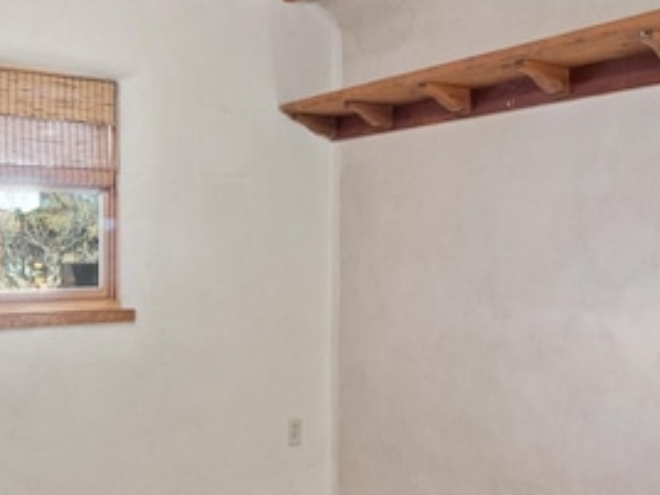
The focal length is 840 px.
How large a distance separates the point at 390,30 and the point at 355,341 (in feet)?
4.39

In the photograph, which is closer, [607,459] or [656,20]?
[656,20]

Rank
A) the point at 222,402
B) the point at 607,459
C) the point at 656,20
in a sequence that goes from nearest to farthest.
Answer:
1. the point at 656,20
2. the point at 607,459
3. the point at 222,402

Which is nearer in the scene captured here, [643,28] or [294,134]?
[643,28]

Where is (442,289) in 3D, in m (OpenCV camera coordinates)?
(0.43, 0.17, 3.37)

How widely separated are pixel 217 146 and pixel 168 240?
0.46m

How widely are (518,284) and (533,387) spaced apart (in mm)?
371

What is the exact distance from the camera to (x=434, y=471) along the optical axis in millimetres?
3377

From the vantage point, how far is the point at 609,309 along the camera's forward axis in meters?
2.83

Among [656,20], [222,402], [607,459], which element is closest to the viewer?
[656,20]

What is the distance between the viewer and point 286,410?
3.70m

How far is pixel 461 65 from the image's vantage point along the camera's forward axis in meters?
2.87

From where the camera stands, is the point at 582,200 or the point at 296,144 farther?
the point at 296,144

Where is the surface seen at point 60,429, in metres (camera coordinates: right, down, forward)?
(-1.01, 0.68, 3.02)

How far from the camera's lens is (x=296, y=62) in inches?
148

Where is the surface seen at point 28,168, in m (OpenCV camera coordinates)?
(-1.12, -0.29, 3.02)

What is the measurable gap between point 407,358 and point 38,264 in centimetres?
154

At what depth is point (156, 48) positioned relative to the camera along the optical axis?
10.9 feet

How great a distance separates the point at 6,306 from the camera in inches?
118

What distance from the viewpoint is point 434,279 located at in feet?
11.2

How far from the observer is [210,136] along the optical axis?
3470 mm

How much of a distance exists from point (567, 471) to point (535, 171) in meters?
1.04

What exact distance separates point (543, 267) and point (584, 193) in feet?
0.96
